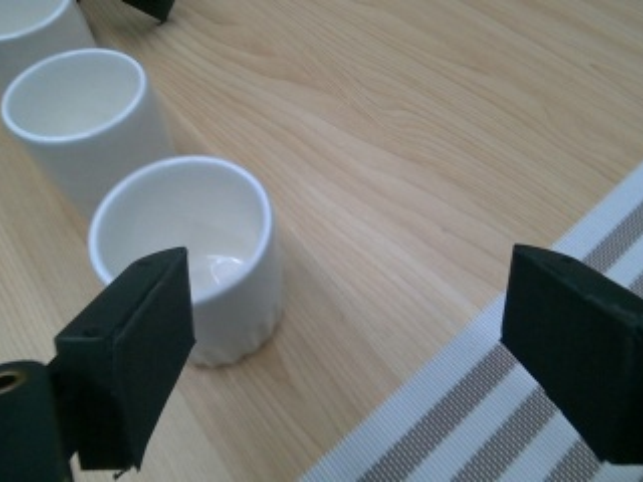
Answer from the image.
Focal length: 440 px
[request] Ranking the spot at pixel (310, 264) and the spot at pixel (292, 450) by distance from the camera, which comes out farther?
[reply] spot at pixel (310, 264)
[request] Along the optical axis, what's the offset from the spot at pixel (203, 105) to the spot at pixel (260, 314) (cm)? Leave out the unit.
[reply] -11.3
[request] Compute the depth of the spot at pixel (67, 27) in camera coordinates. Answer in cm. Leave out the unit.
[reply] 22.5
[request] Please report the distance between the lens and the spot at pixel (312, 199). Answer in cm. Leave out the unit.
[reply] 24.0
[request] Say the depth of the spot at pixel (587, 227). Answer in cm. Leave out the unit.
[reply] 23.1
